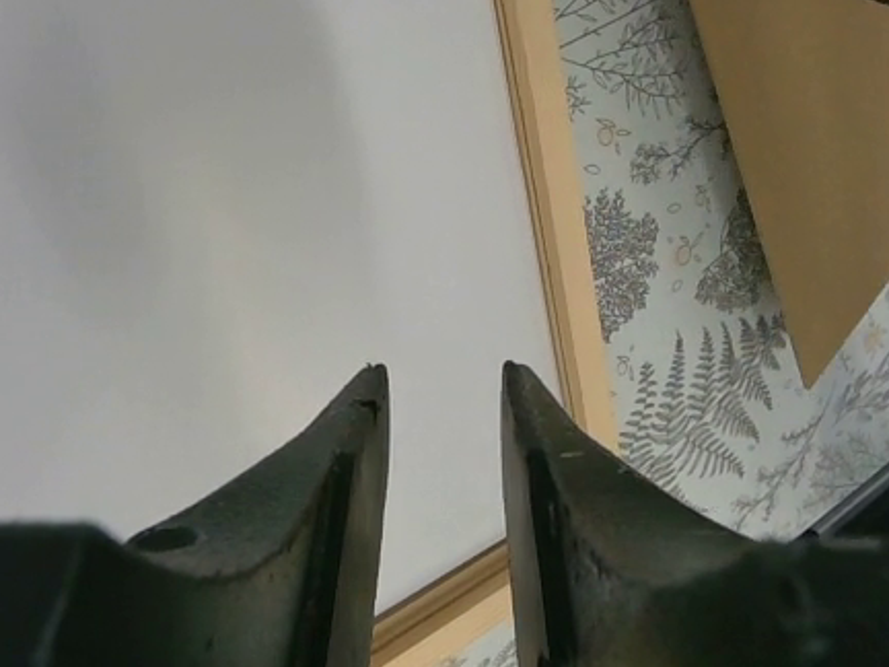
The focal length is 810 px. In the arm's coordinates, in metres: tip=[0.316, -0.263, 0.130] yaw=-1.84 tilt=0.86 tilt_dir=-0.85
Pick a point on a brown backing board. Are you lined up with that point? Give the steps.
Brown backing board: at (863, 106)
Where the gripper would land, going straight down: (236, 285)
Error right in the image ≈ 0.296 m
Error up in the image ≈ 0.058 m
Image right, in the arm's axes = (cos(yaw), sin(yaw)) = (cos(-1.84), sin(-1.84)) = (-0.266, -0.964)
Image up, in the arm's axes = (-sin(yaw), cos(yaw)) = (0.964, -0.266)
Move = error right * image right + error up * image up = 0.296 * (-0.266, -0.964) + 0.058 * (0.964, -0.266) = (-0.023, -0.301) m
New position = tip + move = (0.316, -0.263) + (-0.023, -0.301) = (0.293, -0.564) m
Distance to move = sqrt((-0.023)^2 + (-0.301)^2) = 0.302 m
Lined up (within 0.02 m)? 0.302 >= 0.02, so no
